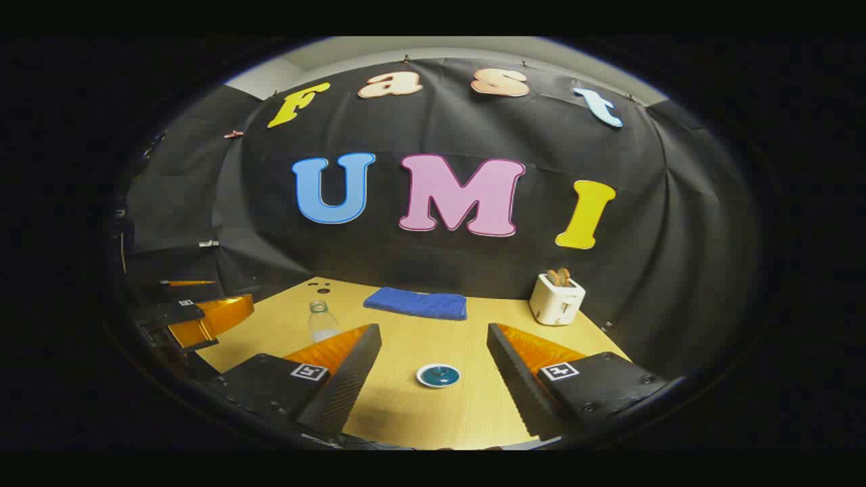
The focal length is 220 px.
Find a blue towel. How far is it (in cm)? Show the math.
Location: (443, 306)
Edges: (368, 298), (466, 308)
Span in pixels = √((466 - 368)² + (308 - 298)²) = 99 px
True span ≈ 35.8 cm
Distance = focal length · true span / span in pixels = 220 · 35.8 / 99 = 79.6 cm
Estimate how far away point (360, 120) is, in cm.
56.9
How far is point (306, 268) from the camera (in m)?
0.832
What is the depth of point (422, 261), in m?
0.764
